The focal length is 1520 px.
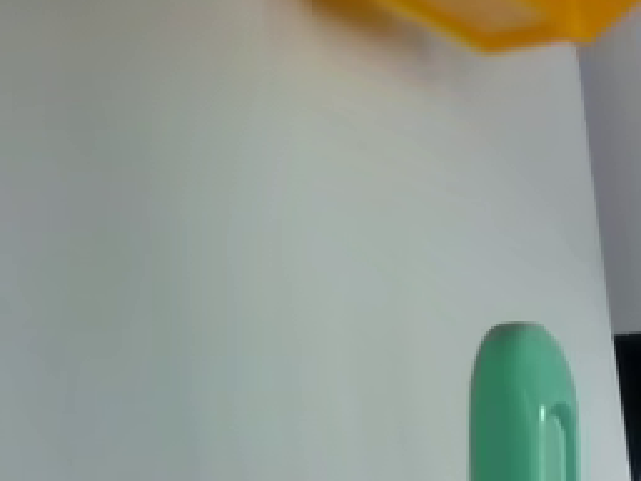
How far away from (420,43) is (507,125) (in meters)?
0.104

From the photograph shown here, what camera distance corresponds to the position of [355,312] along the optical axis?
0.507 m

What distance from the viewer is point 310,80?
19.54 inches

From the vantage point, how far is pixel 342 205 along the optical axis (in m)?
0.509

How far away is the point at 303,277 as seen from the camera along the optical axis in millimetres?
474

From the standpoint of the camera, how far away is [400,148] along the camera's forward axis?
564mm

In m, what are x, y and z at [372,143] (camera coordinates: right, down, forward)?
(0.018, -0.034, 0.539)

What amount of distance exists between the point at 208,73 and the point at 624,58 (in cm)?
44.8

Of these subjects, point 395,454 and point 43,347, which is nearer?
point 43,347

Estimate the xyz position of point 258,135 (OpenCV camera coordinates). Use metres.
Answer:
(-0.019, -0.031, 0.457)

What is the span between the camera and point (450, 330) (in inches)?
23.13

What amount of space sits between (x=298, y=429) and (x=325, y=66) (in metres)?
0.127

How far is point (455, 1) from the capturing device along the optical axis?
0.494 metres

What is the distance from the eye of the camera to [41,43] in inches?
14.07

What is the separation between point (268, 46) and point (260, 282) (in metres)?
0.076

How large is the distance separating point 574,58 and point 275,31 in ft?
1.163

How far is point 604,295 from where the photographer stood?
0.797 meters

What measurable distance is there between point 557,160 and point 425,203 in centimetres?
18.8

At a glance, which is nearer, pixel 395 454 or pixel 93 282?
pixel 93 282

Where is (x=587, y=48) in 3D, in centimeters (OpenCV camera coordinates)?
(14.0, -10.1, 84.6)
